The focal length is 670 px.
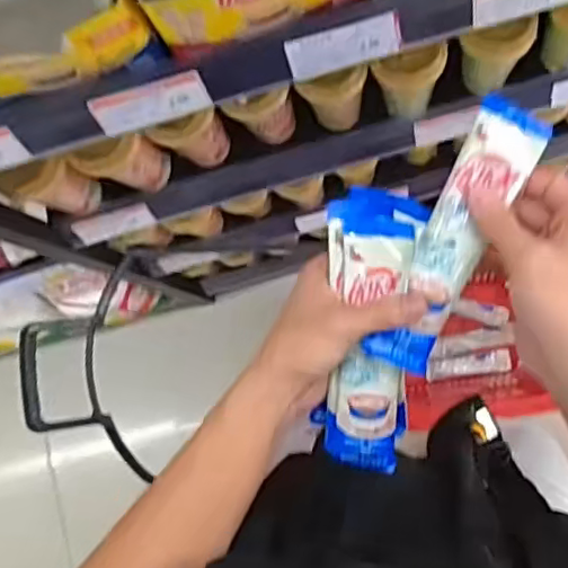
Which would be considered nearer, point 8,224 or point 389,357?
point 389,357

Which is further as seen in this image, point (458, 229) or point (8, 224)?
point (8, 224)

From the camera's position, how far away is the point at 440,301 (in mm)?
413

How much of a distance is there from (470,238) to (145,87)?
316 mm

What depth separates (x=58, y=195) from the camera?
0.785 metres

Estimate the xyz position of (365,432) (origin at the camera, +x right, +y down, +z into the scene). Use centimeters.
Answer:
(5.7, 10.2, 45.7)

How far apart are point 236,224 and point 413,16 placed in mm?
607

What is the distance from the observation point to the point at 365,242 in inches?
16.93

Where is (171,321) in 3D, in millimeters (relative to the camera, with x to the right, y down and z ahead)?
(-262, 90, 1640)

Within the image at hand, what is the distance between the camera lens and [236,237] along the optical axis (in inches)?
44.82

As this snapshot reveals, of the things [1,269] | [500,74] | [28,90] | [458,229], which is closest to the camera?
[458,229]

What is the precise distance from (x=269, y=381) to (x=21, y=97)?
317 millimetres

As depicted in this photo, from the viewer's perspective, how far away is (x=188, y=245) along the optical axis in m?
1.129

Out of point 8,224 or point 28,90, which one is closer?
point 28,90

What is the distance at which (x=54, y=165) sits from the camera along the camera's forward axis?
0.727 meters

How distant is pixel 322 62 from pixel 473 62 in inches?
9.67

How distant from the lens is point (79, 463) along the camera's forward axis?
1.640 m

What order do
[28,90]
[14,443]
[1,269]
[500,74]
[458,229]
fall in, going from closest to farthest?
1. [458,229]
2. [28,90]
3. [500,74]
4. [1,269]
5. [14,443]

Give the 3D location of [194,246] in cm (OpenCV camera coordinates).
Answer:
(-14.6, -6.3, 113.9)

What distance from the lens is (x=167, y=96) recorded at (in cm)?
58.0

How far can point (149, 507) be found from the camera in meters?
0.431

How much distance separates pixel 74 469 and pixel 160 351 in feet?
1.090

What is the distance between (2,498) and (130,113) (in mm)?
1998
